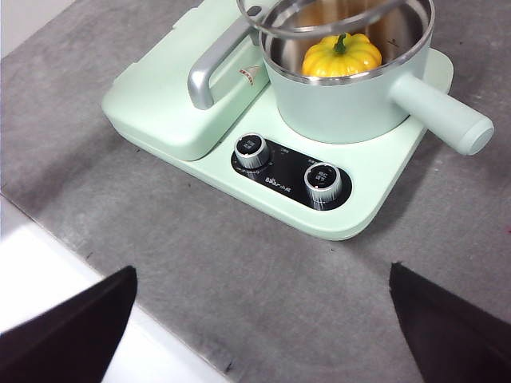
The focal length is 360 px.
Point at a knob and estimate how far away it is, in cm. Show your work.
Location: (251, 149)
Opposite edges: (244, 135), (260, 167)
Span in pixels = √((260 - 244)² + (167 - 135)²) = 36 px
Physical span ≈ 3.9 cm
Depth = focal length · physical span / span in pixels = 360 · 3.9 / 36 = 39.0 cm
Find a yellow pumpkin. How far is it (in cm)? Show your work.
Location: (345, 55)
Opposite edges: (302, 62), (377, 48)
Span in pixels = √((377 - 302)² + (62 - 48)²) = 76 px
Physical span ≈ 7.4 cm
Depth = focal length · physical span / span in pixels = 360 · 7.4 / 76 = 35.1 cm
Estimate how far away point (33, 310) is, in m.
0.409
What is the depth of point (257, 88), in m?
0.425
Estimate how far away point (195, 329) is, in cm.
35.5
